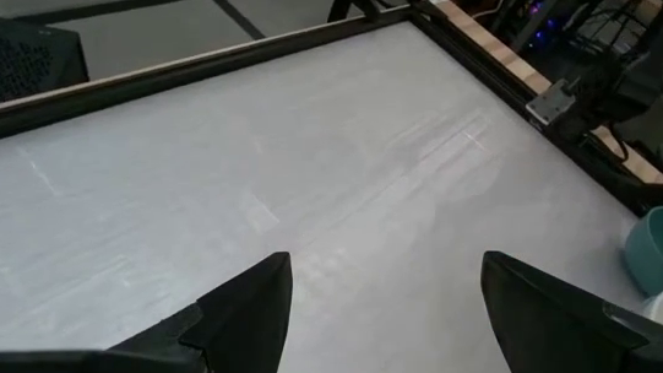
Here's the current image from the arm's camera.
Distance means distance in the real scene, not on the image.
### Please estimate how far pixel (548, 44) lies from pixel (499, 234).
~106 in

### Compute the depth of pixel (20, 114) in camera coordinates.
~16 in

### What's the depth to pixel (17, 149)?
~15 in

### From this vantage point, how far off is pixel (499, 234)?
~21 in

